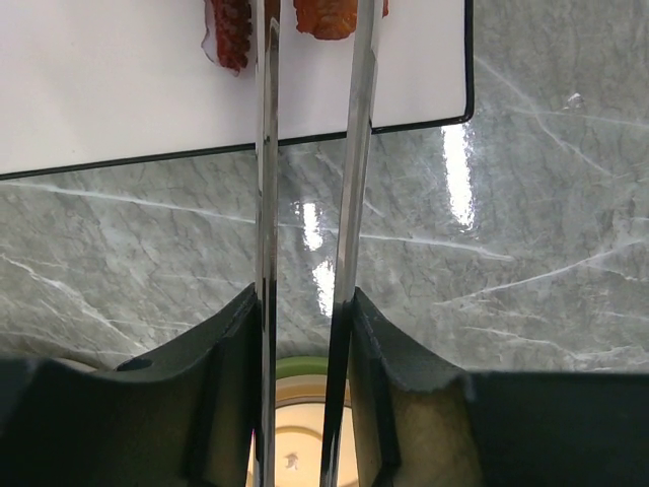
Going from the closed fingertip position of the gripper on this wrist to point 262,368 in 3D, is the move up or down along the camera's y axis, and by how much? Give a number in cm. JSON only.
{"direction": "down", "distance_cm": 2.3}

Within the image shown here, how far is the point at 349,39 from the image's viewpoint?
155 millimetres

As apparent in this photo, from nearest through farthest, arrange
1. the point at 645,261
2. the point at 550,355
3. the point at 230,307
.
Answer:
the point at 230,307 < the point at 645,261 < the point at 550,355

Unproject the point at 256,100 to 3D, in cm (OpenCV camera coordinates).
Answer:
(-2.8, -6.1, 16.6)

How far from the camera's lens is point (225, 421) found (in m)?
0.09

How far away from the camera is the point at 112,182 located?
0.654ft

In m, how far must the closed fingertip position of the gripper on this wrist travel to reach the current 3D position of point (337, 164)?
0.07

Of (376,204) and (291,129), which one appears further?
(376,204)

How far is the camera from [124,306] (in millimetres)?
233

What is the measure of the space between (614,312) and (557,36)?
0.528ft

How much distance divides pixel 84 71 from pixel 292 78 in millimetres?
86

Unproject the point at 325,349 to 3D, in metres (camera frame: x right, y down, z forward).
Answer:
(0.001, 0.064, 0.245)

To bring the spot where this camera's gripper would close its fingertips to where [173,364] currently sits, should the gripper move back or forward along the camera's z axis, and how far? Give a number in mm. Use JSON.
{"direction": "back", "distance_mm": 74}

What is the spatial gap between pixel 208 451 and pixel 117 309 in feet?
0.62

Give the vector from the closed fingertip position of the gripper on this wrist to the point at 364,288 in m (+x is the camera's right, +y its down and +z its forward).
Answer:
(0.029, 0.006, 0.077)

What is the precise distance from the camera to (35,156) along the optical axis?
0.17 metres

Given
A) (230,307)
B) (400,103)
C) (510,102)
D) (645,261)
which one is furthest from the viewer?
(645,261)

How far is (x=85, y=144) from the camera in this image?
172 millimetres

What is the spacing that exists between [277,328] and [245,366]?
134mm

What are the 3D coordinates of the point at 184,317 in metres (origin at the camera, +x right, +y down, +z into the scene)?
(-0.083, 0.042, 0.235)

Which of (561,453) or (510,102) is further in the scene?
(510,102)

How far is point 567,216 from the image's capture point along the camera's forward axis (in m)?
0.20

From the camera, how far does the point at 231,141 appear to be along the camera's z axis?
0.567 feet

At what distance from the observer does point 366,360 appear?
82mm

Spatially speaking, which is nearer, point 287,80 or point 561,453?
point 561,453

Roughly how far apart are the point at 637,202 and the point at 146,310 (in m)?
0.28

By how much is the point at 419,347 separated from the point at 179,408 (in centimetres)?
5.3
